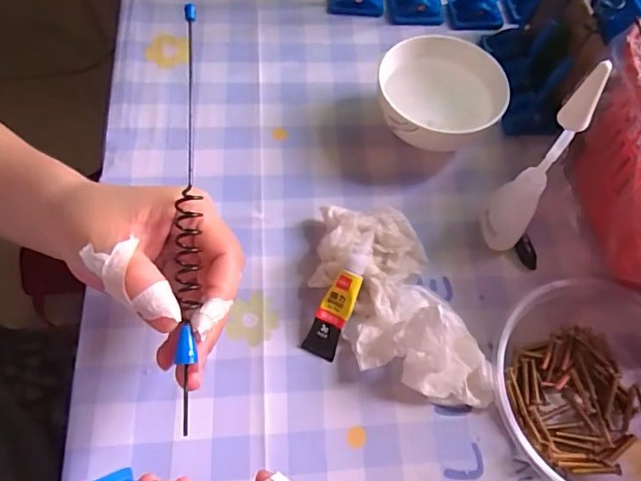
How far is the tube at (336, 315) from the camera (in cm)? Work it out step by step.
Edges: (357, 257), (312, 355)
Real size ≈ 6.4 cm
Size in pixels = sqrt((357 - 312)^2 + (355 - 257)^2) = 108 px
Focal length ≈ 500 px
Depth = focal length * real size / size in pixels = 500 * 6.4 / 108 = 29.6 cm
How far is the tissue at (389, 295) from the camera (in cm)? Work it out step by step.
Edges: (331, 206), (445, 405)
Real size ≈ 13.4 cm
Size in pixels = sqrt((445 - 331)^2 + (405 - 206)^2) = 229 px
Depth = focal length * real size / size in pixels = 500 * 13.4 / 229 = 29.3 cm
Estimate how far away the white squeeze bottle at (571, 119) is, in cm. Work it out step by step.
Edges: (604, 60), (490, 249)
Real size ≈ 12.3 cm
Size in pixels = sqrt((604 - 490)^2 + (249 - 60)^2) = 221 px
Depth = focal length * real size / size in pixels = 500 * 12.3 / 221 = 27.8 cm
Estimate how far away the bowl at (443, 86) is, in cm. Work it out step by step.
Edges: (378, 92), (509, 92)
Real size ≈ 9.5 cm
Size in pixels = 509 - 378 = 131 px
Depth = focal length * real size / size in pixels = 500 * 9.5 / 131 = 36.3 cm
